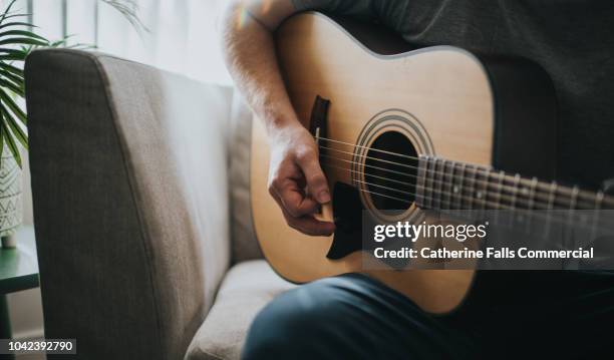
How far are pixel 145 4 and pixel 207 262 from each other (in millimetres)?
981

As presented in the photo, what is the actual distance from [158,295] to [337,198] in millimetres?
368

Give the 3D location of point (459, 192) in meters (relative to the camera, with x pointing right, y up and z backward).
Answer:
(0.20, -0.02, -0.56)

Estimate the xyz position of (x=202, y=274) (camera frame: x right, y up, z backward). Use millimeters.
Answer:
(-210, -189, -871)

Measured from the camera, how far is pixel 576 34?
0.66 meters

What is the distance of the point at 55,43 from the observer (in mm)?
1015

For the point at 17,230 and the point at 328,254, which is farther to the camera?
the point at 17,230

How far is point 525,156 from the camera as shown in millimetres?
569

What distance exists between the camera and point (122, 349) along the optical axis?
0.72m

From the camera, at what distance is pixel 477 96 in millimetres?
592

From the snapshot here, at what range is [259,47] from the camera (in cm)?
102

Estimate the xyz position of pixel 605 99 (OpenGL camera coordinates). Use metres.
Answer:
(0.44, 0.12, -0.65)

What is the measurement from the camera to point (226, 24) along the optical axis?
44.1 inches

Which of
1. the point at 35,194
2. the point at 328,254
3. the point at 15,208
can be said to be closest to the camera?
the point at 35,194

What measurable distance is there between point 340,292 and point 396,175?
8.6 inches

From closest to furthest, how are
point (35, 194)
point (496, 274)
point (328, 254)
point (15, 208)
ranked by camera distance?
point (496, 274) < point (35, 194) < point (328, 254) < point (15, 208)

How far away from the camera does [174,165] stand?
818 mm

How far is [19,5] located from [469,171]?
55.4 inches

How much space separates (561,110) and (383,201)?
0.31 meters

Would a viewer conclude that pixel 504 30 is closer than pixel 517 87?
No

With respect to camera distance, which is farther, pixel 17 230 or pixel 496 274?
pixel 17 230

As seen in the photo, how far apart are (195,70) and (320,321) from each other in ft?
3.97

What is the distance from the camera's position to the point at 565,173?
695 mm
